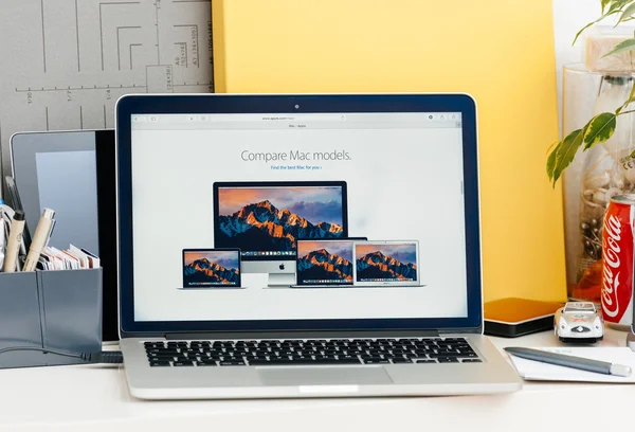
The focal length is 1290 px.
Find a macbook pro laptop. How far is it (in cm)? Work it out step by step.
Pixel: (284, 205)
Edges: (119, 221), (481, 272)
Apparent size = √((481 - 119)² + (272 - 221)²) = 366 px
True size ≈ 31.5 cm
Depth = focal length · true size / apparent size = 1290 · 31.5 / 366 = 111.0 cm
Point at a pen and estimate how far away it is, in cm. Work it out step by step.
Pixel: (570, 361)
Edges: (505, 349), (630, 372)
Apparent size = √((630 - 505)² + (372 - 349)²) = 127 px
True size ≈ 10.1 cm
Depth = focal length · true size / apparent size = 1290 · 10.1 / 127 = 102.6 cm
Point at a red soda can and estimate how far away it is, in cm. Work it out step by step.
Pixel: (618, 262)
Edges: (617, 328), (620, 195)
Apparent size = √((620 - 617)² + (328 - 195)²) = 133 px
True size ≈ 11.8 cm
Depth = focal length · true size / apparent size = 1290 · 11.8 / 133 = 114.5 cm
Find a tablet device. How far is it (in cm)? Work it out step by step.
Pixel: (73, 197)
Edges: (48, 131), (118, 339)
Apparent size = √((118 - 48)² + (339 - 131)²) = 219 px
True size ≈ 19.4 cm
Depth = focal length · true size / apparent size = 1290 · 19.4 / 219 = 114.3 cm
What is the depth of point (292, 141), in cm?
112.1
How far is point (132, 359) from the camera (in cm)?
103.1
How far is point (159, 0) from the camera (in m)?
1.207
